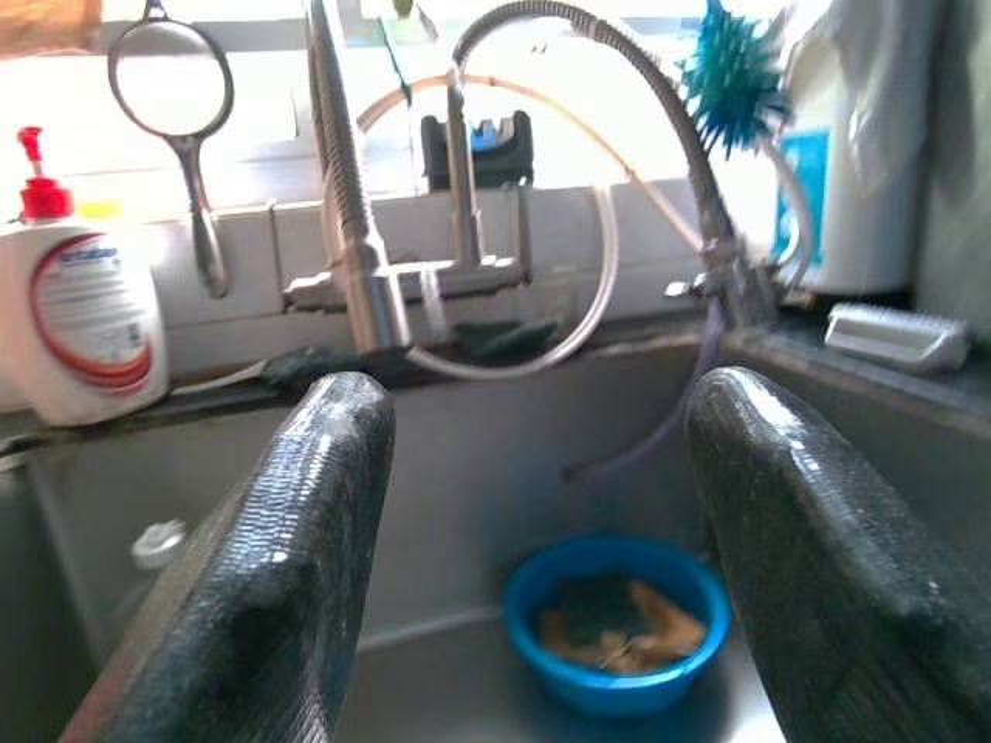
Would it be a mistake to say the white soap bottle at (81, 318) is farther from the camera than the faucet?
Answer: no
Which of the white soap bottle at (81, 318) or the faucet would come nearer the other if slid leftward in the camera's view?
Answer: the faucet
If a depth map placed the faucet at the distance where the white soap bottle at (81, 318) really is, would the mapped distance for the faucet be too low or too high?
Answer: too high
With the camera turning leftward, would whatever is at the centre of the current view leave the shot later or earlier than the white soap bottle at (81, 318)?
Answer: earlier
